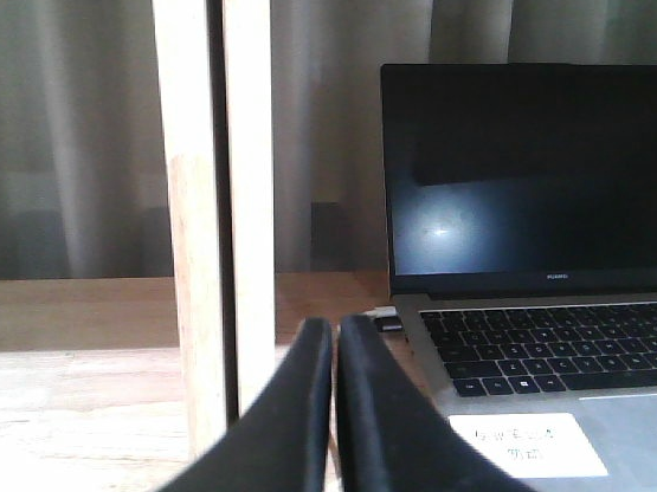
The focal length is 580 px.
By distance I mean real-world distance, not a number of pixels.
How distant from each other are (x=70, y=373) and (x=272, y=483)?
0.402 meters

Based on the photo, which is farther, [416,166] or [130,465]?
[416,166]

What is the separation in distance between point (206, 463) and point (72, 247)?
0.612m

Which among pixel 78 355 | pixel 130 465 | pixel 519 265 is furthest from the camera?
pixel 519 265

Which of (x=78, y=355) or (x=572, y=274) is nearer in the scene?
(x=78, y=355)

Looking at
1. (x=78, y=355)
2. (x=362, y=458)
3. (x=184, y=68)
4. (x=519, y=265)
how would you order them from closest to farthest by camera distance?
(x=362, y=458) < (x=184, y=68) < (x=78, y=355) < (x=519, y=265)

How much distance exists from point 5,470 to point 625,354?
0.395 metres

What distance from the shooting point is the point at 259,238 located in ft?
0.697

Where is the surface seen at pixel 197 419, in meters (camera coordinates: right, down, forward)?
(-0.051, 0.068, 0.236)

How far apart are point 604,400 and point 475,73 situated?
0.946 ft

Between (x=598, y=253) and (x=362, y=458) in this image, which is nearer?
(x=362, y=458)

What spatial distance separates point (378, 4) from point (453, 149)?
0.554 feet

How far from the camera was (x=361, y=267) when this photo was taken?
63.8cm

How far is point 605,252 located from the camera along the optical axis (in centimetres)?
52.6

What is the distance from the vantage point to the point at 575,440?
0.339 metres

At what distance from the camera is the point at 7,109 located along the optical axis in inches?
23.28

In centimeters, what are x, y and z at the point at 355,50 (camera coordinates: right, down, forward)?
(2.7, -19.3, 56.7)

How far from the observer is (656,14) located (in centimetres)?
59.2

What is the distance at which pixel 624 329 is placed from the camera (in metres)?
0.442

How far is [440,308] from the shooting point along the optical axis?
1.567ft

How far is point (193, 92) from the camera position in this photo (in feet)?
0.637

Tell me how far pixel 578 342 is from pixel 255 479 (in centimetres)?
40.5

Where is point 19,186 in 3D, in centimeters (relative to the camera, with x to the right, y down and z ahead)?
(-32.4, -6.3, 62.0)
